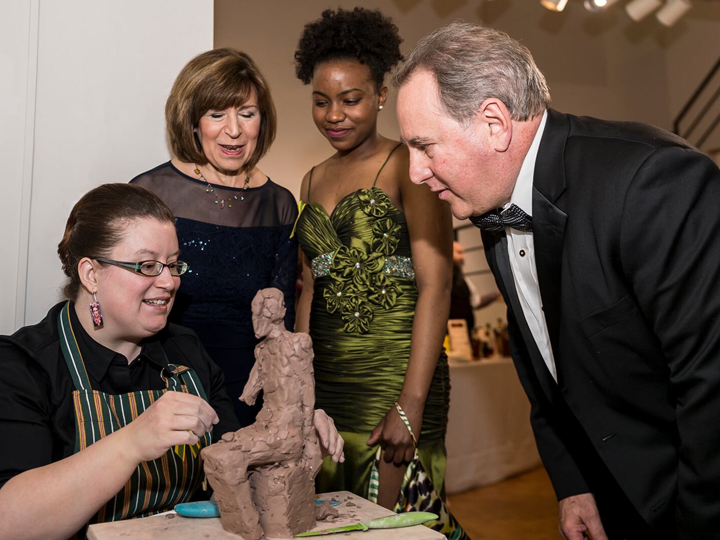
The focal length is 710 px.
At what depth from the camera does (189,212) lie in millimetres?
2126

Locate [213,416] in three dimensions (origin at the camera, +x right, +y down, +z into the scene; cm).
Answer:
(-28, 28, 133)

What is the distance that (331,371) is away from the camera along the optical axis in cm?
238

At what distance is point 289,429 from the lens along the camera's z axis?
1.32 meters

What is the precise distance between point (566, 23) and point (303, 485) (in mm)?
8419

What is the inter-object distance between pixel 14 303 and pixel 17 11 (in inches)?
31.9

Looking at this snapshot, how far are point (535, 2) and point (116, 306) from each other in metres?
7.86

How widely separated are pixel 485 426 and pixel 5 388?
420cm

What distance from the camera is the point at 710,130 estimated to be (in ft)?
29.6

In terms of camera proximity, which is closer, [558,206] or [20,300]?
[558,206]

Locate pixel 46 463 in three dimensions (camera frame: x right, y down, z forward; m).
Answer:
(-0.62, 0.38, 1.40)

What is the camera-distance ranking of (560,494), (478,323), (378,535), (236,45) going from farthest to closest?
(478,323)
(236,45)
(560,494)
(378,535)

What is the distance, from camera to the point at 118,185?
5.57ft

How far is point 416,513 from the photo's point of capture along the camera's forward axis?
134 centimetres

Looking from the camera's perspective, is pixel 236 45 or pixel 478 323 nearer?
pixel 236 45

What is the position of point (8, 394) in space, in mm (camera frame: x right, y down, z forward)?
(-711, 252, 1431)

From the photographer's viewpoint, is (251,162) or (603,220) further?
(251,162)

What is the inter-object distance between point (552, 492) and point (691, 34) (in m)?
6.92

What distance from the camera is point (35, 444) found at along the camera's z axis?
1.40m

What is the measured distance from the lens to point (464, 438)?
5008mm

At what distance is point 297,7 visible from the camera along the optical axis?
6.56 meters

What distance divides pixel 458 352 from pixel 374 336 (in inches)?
125

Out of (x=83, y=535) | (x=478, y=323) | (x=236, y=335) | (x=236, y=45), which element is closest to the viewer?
(x=83, y=535)
